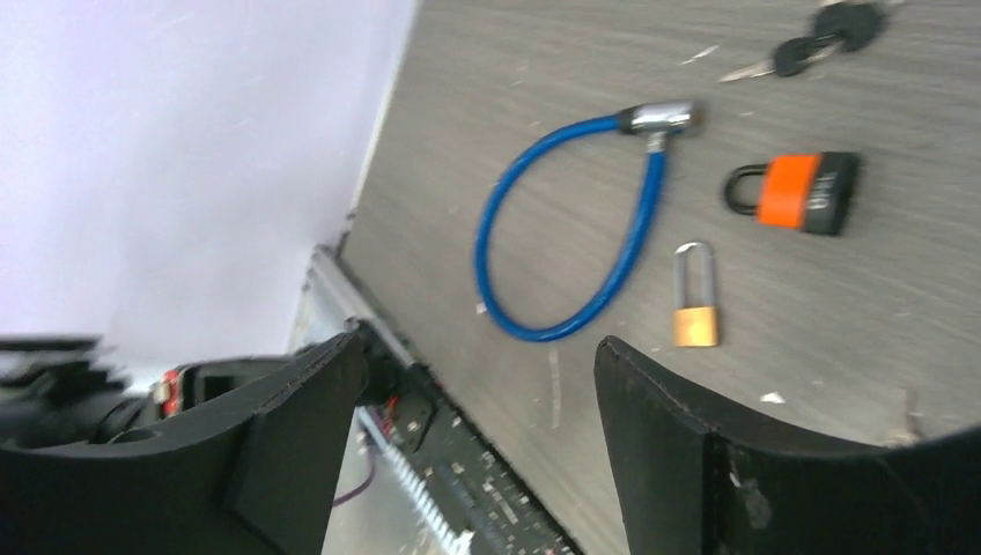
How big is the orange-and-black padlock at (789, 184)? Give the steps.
True span ≈ 6.8 cm
Edge pixels: (732, 172), (850, 197)
Span in the image = sqrt((850 - 732)^2 + (197 - 172)^2) = 121 px
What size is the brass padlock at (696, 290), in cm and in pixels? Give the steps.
True span ≈ 7.4 cm
Edge pixels: (696, 241), (696, 346)
Span in the image = 346 - 241 = 105 px
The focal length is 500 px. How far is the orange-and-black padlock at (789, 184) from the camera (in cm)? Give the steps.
Distance from the camera = focal length * true span / span in the image = 500 * 6.8 / 121 = 28.1 cm
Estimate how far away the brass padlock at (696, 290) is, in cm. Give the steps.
Distance from the camera = focal length * true span / span in the image = 500 * 7.4 / 105 = 35.2 cm
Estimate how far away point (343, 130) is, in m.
0.767
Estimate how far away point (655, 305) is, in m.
0.369
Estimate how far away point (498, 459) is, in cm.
48.6
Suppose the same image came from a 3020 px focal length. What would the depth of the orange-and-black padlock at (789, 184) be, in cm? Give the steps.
Distance from the camera = focal length * true span / span in the image = 3020 * 6.8 / 121 = 169.7 cm
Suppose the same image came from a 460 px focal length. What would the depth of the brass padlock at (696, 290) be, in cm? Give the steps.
Distance from the camera = focal length * true span / span in the image = 460 * 7.4 / 105 = 32.4 cm
